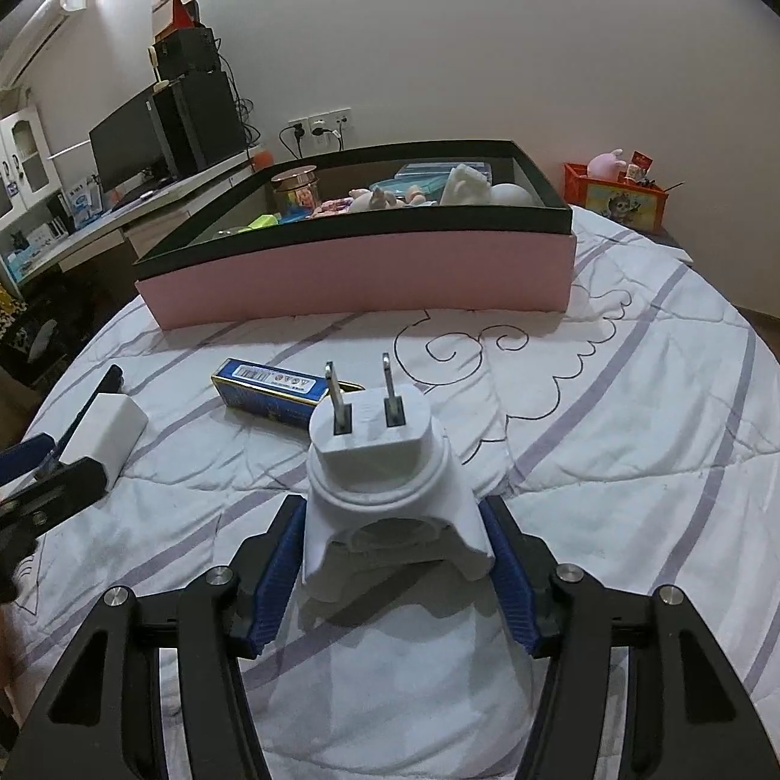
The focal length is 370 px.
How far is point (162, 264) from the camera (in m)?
0.192
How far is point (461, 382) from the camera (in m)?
0.153
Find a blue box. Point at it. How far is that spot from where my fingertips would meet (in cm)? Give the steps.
Where the fingertips would meet: pixel (393, 513), depth ≈ 12.9 cm
Blue box: pixel (286, 396), depth ≈ 14.2 cm
Ahead = object depth - fingertip depth = 14.2 - 12.9 = 1.3 cm
Right of the fingertips ≈ -4.2 cm
Down from the fingertips ≈ -4.2 cm
Distance = sqrt(ahead^2 + right^2 + down^2) = sqrt(1.3^2 + (-4.2)^2 + (-4.2)^2) = 6.1 cm
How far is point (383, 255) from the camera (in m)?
0.173
